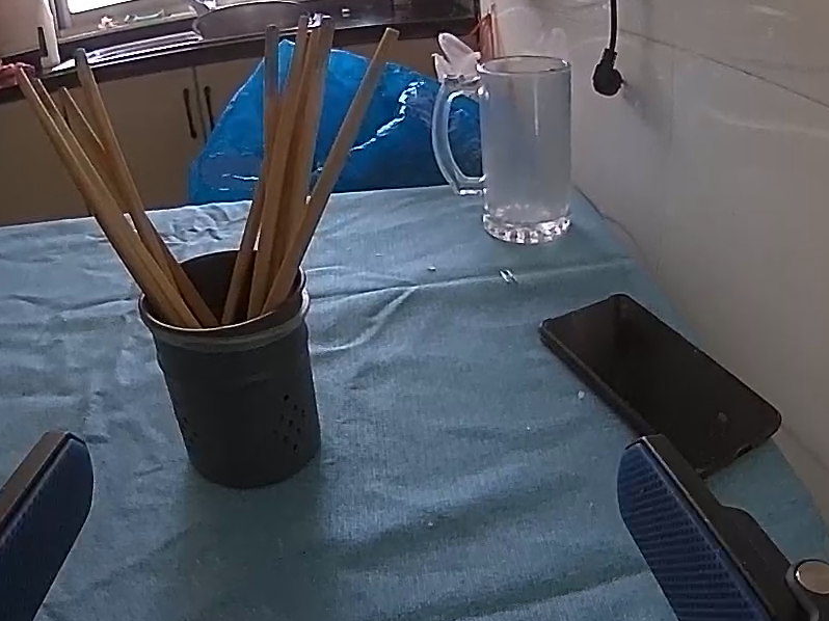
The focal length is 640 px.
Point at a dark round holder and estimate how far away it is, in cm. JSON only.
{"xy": [241, 385], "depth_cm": 28.4}
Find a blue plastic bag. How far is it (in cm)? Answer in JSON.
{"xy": [392, 151], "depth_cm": 72.0}
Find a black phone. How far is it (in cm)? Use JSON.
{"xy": [663, 385], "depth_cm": 33.7}
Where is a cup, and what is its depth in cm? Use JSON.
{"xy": [524, 95], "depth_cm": 48.7}
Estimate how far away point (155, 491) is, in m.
0.311
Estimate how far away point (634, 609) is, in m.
0.219
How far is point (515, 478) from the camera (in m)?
0.301
